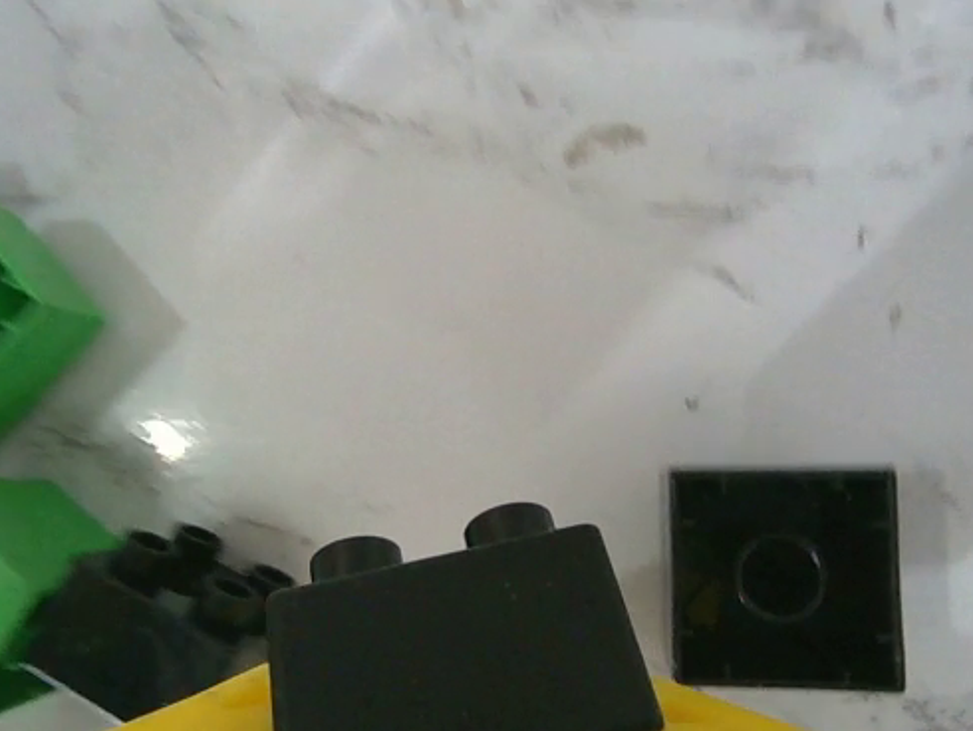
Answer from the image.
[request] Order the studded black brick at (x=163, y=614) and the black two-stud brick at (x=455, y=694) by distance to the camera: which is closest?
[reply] the black two-stud brick
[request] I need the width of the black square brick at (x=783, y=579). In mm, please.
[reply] 31 mm
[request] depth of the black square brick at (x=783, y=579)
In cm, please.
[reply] 11.2 cm
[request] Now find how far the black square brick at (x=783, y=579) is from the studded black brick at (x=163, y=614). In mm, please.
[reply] 92 mm
